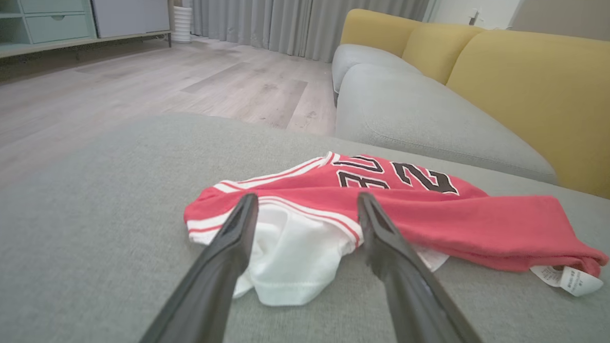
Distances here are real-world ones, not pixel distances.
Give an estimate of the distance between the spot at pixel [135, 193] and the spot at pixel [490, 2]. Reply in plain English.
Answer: The real-world distance between the spot at pixel [135, 193] and the spot at pixel [490, 2] is approximately 8.0 ft.
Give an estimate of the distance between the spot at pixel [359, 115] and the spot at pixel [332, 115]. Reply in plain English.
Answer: The real-world distance between the spot at pixel [359, 115] and the spot at pixel [332, 115] is approximately 3.1 ft.
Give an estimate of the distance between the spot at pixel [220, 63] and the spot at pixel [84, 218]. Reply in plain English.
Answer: The real-world distance between the spot at pixel [220, 63] and the spot at pixel [84, 218] is approximately 8.0 ft.
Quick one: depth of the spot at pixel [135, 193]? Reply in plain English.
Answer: The camera is separated from the spot at pixel [135, 193] by 0.8 ft.
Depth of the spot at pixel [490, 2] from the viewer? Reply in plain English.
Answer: The spot at pixel [490, 2] is at a depth of 5.7 ft.
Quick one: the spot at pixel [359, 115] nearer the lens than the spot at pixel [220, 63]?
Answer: yes
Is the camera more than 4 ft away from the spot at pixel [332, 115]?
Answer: yes
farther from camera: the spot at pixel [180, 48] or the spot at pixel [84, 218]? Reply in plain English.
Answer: Between the spot at pixel [180, 48] and the spot at pixel [84, 218], the more distant from the lens is the spot at pixel [180, 48].
